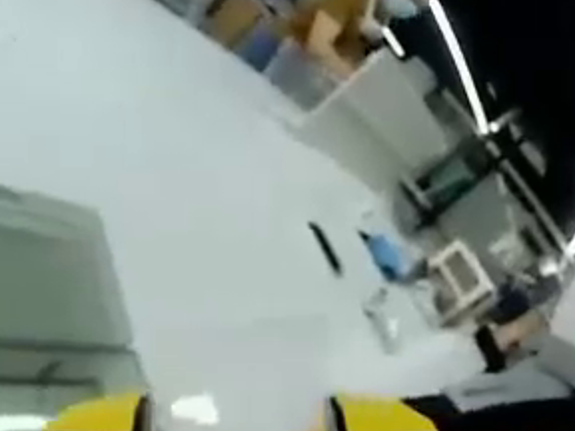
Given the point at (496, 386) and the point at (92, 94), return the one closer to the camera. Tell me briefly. The point at (496, 386).
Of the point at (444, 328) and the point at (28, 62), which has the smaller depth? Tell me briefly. The point at (28, 62) sits closer.
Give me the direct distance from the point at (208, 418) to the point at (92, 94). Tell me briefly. Roughly 0.405 m in a straight line.
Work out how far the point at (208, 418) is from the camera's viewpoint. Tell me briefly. Somewhere near 0.321 m.
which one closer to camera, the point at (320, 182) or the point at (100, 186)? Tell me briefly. The point at (100, 186) is closer to the camera.
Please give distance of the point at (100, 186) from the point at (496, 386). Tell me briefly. Estimated: 0.379 m.
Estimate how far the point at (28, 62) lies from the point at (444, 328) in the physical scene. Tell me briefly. Approximately 1.261 m.
